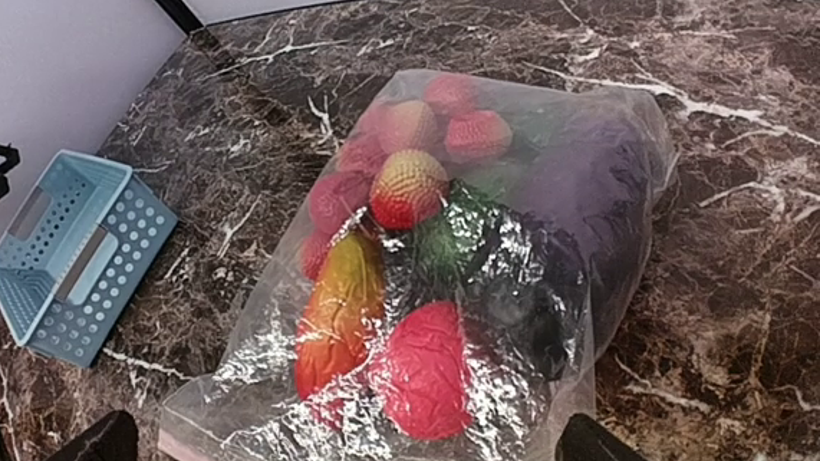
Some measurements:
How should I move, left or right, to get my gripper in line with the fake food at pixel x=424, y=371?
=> Right.
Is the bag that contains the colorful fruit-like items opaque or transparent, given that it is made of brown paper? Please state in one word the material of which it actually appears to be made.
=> Plastic
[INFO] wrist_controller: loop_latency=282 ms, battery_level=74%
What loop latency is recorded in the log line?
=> 282 ms
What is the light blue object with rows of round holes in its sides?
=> A plastic basket
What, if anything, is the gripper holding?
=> Nothing
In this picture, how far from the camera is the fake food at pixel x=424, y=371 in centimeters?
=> 21.4 cm.
